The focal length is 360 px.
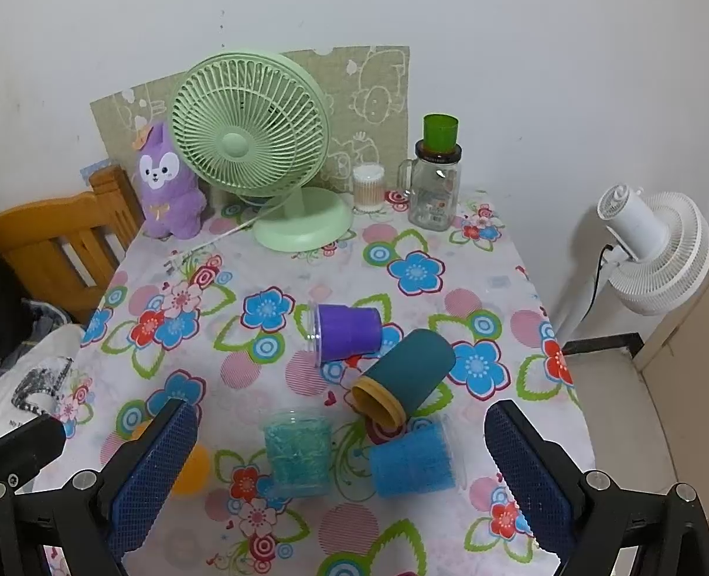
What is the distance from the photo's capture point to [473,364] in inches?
16.43

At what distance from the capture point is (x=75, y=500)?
0.172 ft

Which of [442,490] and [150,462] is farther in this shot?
[442,490]

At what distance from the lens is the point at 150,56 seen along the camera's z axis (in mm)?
462

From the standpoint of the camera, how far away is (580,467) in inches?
12.23

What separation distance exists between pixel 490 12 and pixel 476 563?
29.89 inches

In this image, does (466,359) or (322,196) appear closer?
(466,359)

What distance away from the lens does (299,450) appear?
0.973ft

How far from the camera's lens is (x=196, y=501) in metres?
0.310

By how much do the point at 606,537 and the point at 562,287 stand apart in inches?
40.77

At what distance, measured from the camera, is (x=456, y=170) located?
521 mm

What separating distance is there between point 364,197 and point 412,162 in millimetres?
114

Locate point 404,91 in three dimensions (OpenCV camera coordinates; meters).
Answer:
(0.088, -0.342, 0.557)

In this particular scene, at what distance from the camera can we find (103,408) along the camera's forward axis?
383 millimetres

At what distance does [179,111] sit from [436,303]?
42.8 cm

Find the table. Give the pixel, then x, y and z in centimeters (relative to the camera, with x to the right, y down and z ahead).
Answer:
(285, 556), at (-6.4, 25.9, 27.3)

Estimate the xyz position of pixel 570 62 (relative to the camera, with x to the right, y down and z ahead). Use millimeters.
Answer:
(410, -428, 491)

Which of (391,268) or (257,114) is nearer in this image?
(257,114)
